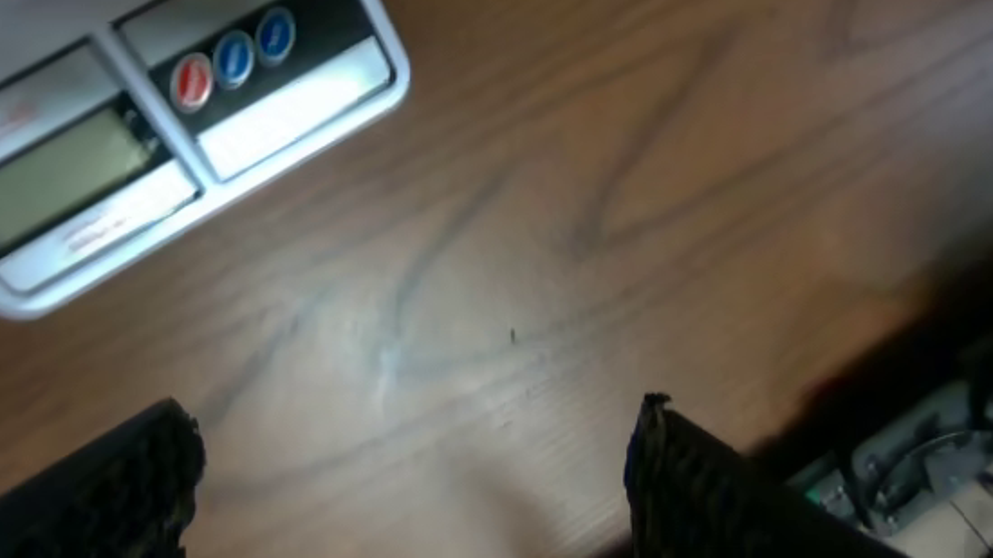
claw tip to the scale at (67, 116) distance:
14 cm.
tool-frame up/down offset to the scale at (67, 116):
3 cm up.
